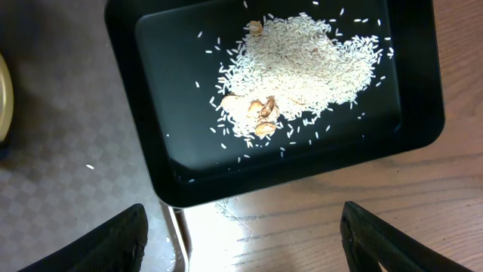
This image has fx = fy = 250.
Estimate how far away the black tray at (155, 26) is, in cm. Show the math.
Physical size ~ 28.0 cm
Edge pixels: (129, 105), (438, 71)
Size in the image = sqrt((438 - 129)**2 + (105 - 71)**2) = 311 px
Depth = focal length * physical size / size in the image = 250 * 28.0 / 311 = 22.5 cm
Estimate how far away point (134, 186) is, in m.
0.246
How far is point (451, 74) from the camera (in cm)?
26.5
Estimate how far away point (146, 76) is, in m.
0.234
